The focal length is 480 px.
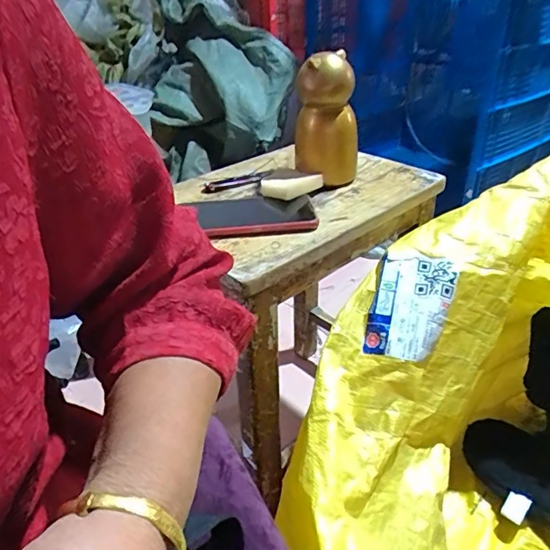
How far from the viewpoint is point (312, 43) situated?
5.698 ft

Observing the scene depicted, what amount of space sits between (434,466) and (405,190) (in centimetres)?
33.9

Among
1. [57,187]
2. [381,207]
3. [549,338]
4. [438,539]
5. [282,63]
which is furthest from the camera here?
[282,63]

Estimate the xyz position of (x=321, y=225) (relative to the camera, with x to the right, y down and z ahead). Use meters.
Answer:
(0.054, -0.057, 0.557)

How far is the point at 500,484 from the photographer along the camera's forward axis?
27.82 inches

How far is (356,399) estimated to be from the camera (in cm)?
53.0

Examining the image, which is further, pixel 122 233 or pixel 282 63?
pixel 282 63

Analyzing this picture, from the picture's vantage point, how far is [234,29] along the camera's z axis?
5.044 ft

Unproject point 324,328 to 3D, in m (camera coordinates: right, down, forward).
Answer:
(0.100, 0.107, 0.968)

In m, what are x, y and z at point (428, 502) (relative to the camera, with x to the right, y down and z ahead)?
(0.166, 0.246, 0.520)

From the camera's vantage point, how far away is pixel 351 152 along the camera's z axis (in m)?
0.652

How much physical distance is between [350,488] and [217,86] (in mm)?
1370

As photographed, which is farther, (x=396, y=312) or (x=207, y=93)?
(x=207, y=93)

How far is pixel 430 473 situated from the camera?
54.6 cm

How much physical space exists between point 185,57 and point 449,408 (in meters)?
1.440

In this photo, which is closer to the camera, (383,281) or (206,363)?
(206,363)

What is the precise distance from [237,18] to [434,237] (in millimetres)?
1285

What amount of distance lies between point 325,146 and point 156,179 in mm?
417

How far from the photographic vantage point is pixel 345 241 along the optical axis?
0.538 m

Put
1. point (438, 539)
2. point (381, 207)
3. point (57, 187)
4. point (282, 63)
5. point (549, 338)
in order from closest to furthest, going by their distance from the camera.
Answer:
point (57, 187) → point (438, 539) → point (381, 207) → point (549, 338) → point (282, 63)

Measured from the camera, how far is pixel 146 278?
0.258 metres

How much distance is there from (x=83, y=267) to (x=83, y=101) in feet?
0.260

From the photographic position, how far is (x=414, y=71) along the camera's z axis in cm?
225.5
